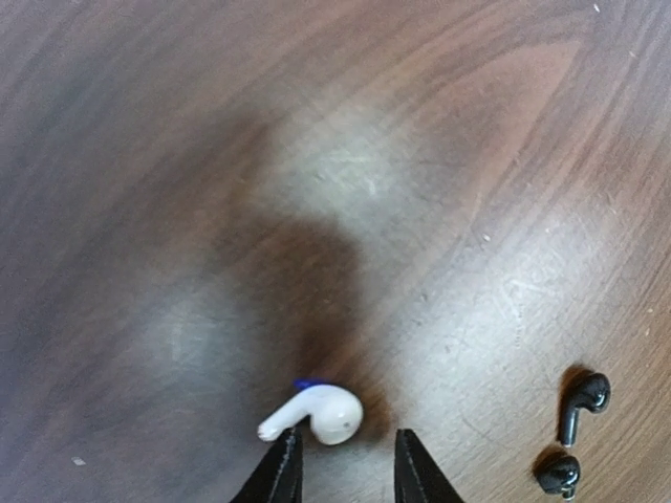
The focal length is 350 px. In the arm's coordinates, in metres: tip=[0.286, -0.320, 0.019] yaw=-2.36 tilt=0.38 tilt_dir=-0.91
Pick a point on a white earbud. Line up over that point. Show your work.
White earbud: pixel (333, 409)
Where the gripper would land: (347, 433)
Error right in the picture ~ -0.004 m
Error up in the picture ~ 0.008 m
Picture right, in the arm's axes = (cos(yaw), sin(yaw)) = (cos(-2.36), sin(-2.36)) = (-0.710, -0.704)
Picture up, in the arm's axes = (-sin(yaw), cos(yaw)) = (0.704, -0.710)
Move = error right * picture right + error up * picture up = -0.004 * (-0.710, -0.704) + 0.008 * (0.704, -0.710) = (0.008, -0.003) m
Goal = tip + move = (0.286, -0.320) + (0.008, -0.003) = (0.294, -0.323) m
Distance to move = sqrt(0.008**2 + (-0.003)**2) = 0.009 m
Lined up before the move (within 0.02 m)? 0.009 < 0.02, so yes
